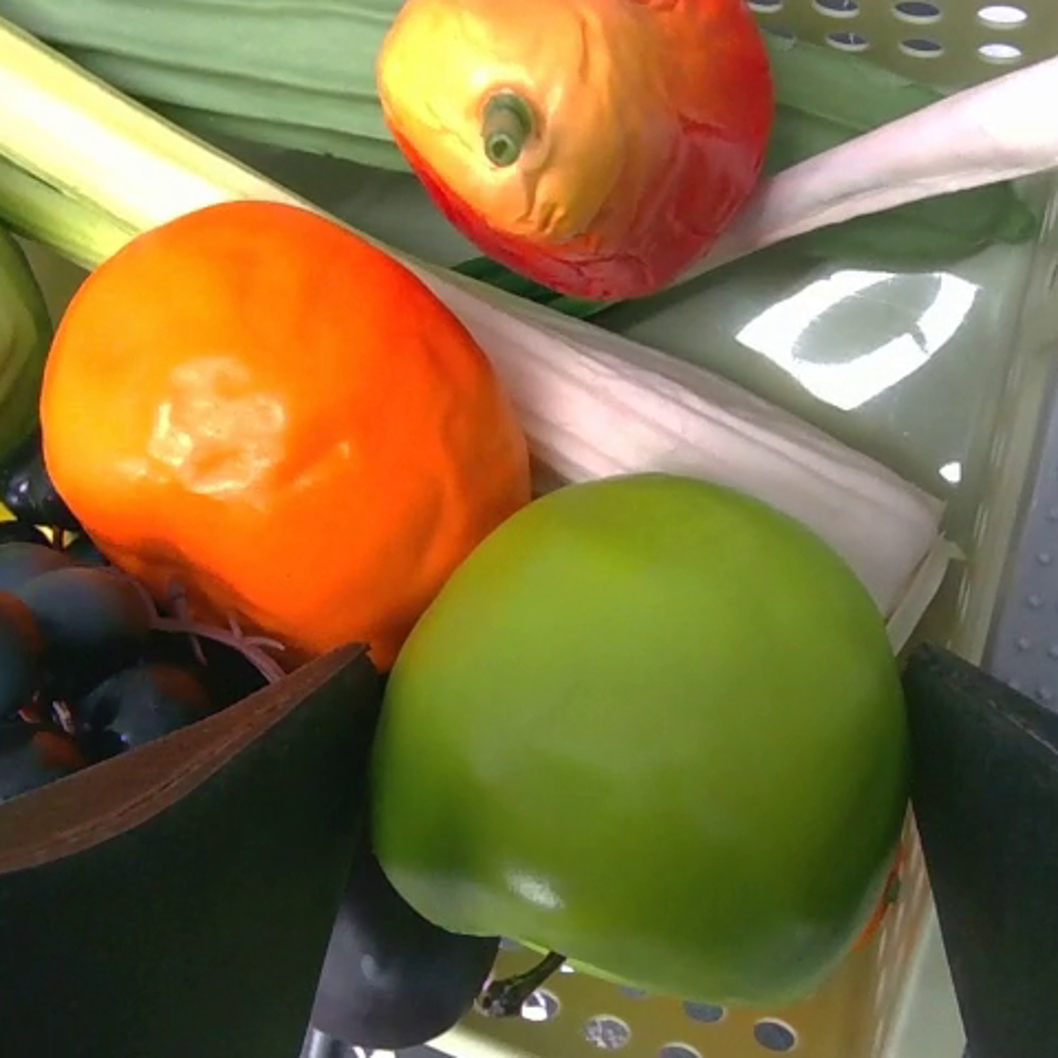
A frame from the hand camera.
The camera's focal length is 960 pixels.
the round green fruit located at 638,781_width:
7.0cm
the round green fruit located at 638,781 observed depth:
10.9cm
